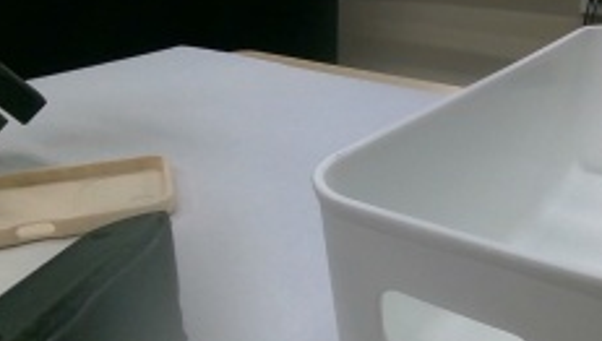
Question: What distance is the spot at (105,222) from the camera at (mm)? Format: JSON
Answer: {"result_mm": 337}

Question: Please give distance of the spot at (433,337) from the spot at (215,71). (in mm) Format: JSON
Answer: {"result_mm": 481}

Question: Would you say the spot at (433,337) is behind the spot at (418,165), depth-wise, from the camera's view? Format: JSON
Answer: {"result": true}

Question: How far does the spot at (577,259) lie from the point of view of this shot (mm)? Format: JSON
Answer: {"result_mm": 259}

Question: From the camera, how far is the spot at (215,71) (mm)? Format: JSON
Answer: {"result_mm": 647}

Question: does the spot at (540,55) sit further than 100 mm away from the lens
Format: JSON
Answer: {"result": true}

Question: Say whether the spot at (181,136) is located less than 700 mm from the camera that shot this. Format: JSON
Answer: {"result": true}

